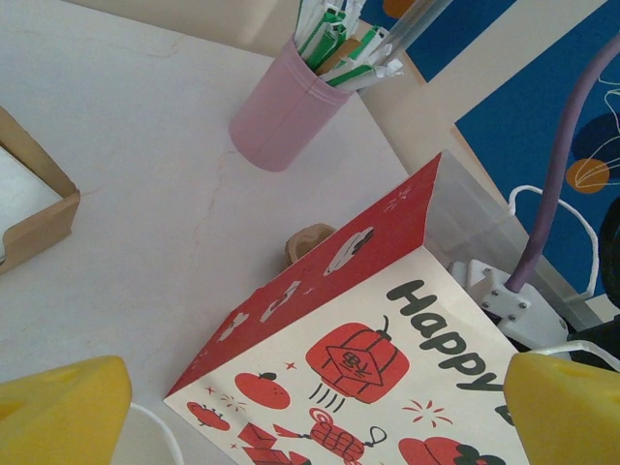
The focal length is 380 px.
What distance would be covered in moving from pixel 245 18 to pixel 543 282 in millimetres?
608

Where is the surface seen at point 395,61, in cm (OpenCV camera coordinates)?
(9.9, -19.8, 44.1)

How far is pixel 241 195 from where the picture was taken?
0.483 m

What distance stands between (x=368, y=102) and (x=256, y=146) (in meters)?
0.518

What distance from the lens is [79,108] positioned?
1.315ft

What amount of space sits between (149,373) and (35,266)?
0.409 ft

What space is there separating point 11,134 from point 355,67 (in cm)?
31.8

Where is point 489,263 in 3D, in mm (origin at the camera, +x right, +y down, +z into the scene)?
(128, 23, 270)

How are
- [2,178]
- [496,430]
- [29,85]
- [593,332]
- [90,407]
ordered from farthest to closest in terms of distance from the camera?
1. [29,85]
2. [2,178]
3. [593,332]
4. [496,430]
5. [90,407]

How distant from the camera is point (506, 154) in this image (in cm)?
73.7

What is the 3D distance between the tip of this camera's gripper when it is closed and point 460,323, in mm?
89

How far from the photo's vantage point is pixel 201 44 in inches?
23.66

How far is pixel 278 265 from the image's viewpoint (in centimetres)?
46.1

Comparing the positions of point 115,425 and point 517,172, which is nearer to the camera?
point 115,425

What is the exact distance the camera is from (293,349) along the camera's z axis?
0.207m

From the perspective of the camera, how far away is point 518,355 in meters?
0.089

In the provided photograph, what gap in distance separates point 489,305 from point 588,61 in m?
0.667

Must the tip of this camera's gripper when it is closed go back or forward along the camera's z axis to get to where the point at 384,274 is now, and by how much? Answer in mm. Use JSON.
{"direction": "forward", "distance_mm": 66}

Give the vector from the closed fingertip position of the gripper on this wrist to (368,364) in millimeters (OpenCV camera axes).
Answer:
(28, 32, 98)

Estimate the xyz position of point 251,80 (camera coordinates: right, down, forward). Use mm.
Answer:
(-99, -252, 632)

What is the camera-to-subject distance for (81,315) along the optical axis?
30.3cm

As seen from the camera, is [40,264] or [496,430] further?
[40,264]

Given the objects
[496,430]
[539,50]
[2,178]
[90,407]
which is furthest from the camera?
[539,50]

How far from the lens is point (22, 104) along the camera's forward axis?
1.195ft

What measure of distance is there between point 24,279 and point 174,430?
0.166m

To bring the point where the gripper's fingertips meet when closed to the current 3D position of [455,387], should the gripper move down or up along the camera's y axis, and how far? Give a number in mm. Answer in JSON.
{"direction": "down", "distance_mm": 38}

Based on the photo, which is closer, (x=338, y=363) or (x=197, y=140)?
(x=338, y=363)
